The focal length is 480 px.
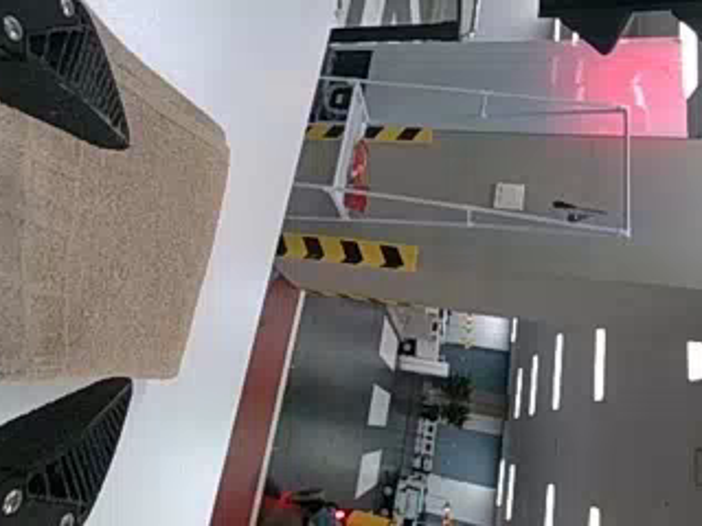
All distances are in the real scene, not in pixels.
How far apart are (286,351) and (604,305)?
5.934 feet

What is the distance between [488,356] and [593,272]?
12682mm

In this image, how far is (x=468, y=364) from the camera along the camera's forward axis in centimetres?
1413.0

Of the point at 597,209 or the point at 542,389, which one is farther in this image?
the point at 542,389

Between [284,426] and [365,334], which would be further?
[365,334]

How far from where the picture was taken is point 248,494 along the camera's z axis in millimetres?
2720

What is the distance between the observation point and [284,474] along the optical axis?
3302 mm

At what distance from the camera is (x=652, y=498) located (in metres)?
4.089

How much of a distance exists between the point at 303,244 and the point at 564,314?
4.450 feet

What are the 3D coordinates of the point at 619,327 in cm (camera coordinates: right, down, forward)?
(135.5, 32.8, 250.9)

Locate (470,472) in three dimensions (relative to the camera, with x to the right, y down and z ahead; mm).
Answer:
(3321, 5889, 13620)

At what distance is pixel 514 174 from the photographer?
218.9 cm

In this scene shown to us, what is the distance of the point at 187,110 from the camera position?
0.293 m

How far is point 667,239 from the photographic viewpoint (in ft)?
6.453

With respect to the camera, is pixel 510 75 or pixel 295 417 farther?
pixel 295 417

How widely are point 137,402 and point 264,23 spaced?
1.212ft

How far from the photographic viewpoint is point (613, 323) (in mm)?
2475
